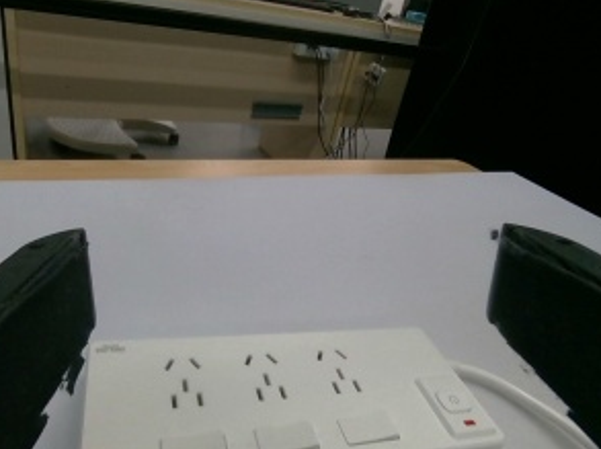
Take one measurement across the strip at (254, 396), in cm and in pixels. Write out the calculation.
Physical span ≈ 21.3 cm
Edge pixels: (87, 396), (474, 396)
Apparent span = 474 − 87 = 387 px
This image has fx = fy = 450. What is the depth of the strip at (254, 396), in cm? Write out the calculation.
Distance = focal length × physical span / apparent span = 450 × 21.3 / 387 = 24.8 cm
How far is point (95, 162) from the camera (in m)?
0.53
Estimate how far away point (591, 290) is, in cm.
7.0
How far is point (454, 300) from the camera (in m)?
0.38
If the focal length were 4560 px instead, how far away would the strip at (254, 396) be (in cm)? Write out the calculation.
Distance = focal length × physical span / apparent span = 4560 × 21.3 / 387 = 251.0 cm
